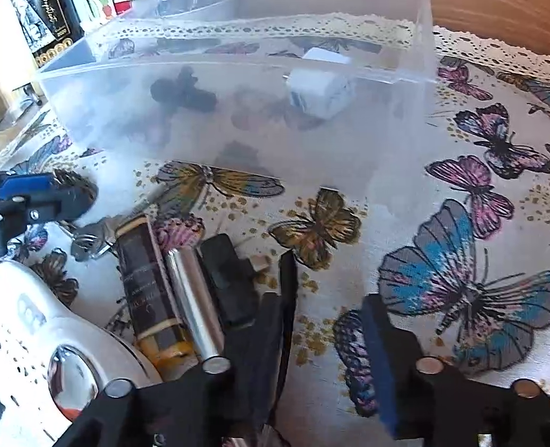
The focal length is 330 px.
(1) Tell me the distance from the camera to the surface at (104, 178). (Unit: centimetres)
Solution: about 19.8 centimeters
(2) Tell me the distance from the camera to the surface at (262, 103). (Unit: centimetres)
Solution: about 13.5 centimeters
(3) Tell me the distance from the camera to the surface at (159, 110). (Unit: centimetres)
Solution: about 16.2 centimeters
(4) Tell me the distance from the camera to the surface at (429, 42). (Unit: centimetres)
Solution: about 11.5 centimeters
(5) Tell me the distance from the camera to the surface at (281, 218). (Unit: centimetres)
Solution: about 16.0 centimeters
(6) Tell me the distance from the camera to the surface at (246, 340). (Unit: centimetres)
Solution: about 8.7 centimeters
